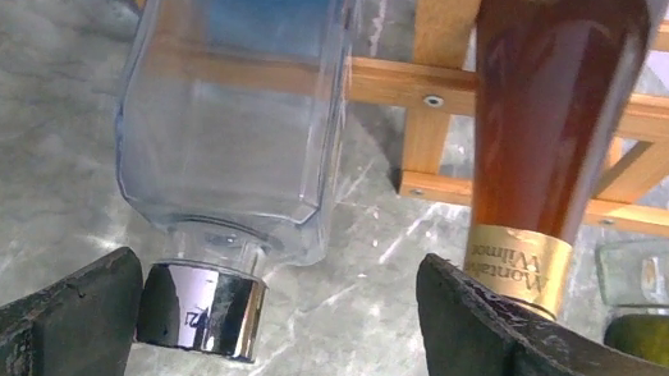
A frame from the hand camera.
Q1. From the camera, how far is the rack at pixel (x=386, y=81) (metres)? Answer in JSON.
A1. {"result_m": 0.209}

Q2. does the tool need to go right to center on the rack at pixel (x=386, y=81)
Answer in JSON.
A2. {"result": true}

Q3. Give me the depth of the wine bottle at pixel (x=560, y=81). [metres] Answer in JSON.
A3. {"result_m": 0.156}

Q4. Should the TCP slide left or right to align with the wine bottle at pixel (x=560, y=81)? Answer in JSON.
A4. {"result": "right"}

